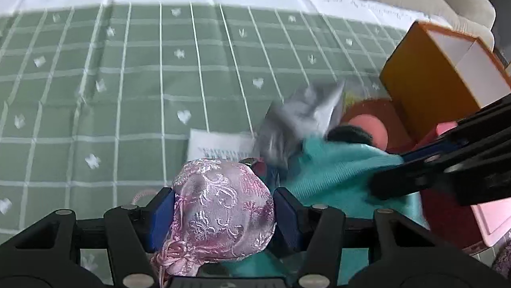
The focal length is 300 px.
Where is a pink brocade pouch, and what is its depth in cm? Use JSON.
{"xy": [222, 209], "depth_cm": 13.4}
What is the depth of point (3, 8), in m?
0.373
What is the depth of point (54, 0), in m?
0.397
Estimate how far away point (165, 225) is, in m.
0.116
